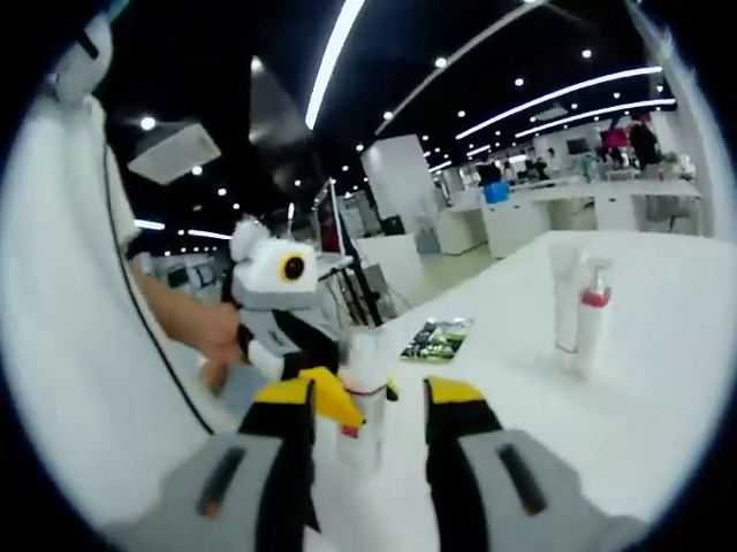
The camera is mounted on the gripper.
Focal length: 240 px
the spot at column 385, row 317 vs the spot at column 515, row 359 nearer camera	the spot at column 515, row 359
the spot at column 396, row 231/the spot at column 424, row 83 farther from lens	the spot at column 396, row 231
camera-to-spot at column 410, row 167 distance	4.51 meters
